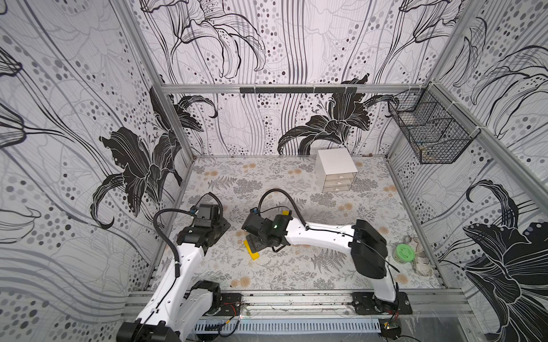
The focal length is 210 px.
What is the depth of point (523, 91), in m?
0.585
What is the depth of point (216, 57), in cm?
85.3
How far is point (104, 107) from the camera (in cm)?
65.2
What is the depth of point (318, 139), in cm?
120.7
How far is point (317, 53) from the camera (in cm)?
84.4
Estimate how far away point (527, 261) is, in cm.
57.6
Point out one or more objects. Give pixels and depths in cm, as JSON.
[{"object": "white mini drawer cabinet", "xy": [336, 170], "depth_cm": 97.8}, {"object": "crumpled beige cloth", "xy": [422, 264], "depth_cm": 80.8}, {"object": "small electronics board", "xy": [391, 329], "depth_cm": 72.0}, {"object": "white slotted cable duct", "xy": [237, 327], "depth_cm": 71.2}, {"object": "black wire basket", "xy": [436, 127], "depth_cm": 90.4}, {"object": "green round lid container", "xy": [402, 253], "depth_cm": 82.1}]
